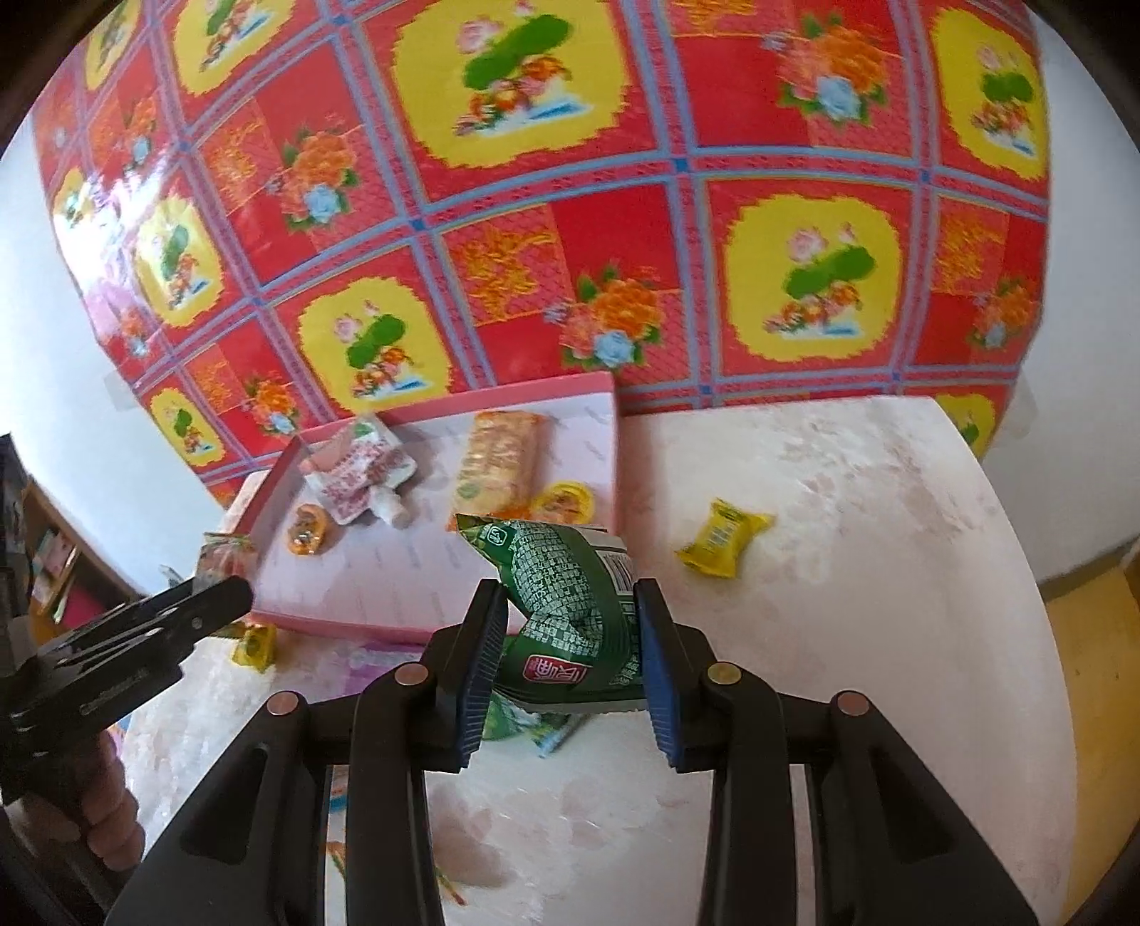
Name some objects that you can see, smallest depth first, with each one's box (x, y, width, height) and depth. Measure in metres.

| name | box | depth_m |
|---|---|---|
| yellow wrapped candy | [677, 499, 98, 79] | 0.186 |
| yellow wrapped candy | [232, 625, 44, 48] | 0.195 |
| pink box | [235, 373, 382, 271] | 0.233 |
| packaged bread | [452, 410, 93, 107] | 0.235 |
| orange wrapped candy | [288, 504, 41, 52] | 0.253 |

